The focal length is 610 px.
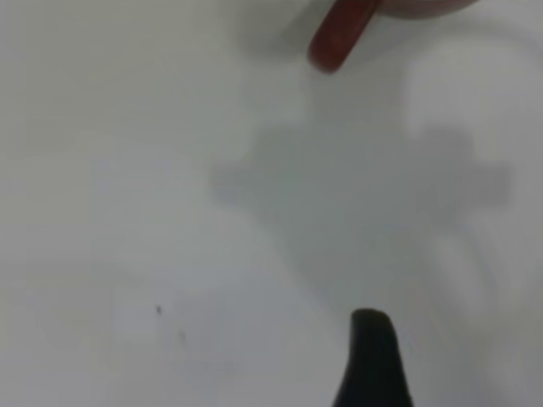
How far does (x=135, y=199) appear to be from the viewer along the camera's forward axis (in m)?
0.356

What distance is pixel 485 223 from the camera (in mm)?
331

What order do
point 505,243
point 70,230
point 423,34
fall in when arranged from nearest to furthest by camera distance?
point 423,34, point 505,243, point 70,230

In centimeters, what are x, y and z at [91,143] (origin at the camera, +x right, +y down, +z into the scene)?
(-10.2, -3.4, 35.1)

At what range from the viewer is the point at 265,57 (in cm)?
32.4

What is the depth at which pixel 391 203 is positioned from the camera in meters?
0.335

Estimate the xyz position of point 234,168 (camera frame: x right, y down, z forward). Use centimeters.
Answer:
(-2.1, -2.0, 34.3)

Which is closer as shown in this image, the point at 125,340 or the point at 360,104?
the point at 360,104

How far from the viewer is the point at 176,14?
0.325m

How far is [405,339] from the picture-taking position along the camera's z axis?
357 mm

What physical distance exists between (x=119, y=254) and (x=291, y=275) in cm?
10.4

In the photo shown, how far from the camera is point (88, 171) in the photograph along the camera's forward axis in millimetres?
356

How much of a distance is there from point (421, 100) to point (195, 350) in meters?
0.201

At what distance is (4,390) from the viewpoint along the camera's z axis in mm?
406

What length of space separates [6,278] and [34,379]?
7.1 centimetres

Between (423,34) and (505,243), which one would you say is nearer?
(423,34)

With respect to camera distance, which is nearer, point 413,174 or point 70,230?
point 413,174

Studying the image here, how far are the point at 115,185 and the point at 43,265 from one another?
0.071m

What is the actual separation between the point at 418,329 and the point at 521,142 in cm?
12.0

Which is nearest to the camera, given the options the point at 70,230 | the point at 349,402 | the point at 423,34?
the point at 349,402

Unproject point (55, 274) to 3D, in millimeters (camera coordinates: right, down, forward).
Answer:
(-131, 43, 377)

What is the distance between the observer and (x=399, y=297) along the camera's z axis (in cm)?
35.0

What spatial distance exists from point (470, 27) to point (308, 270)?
6.15 inches
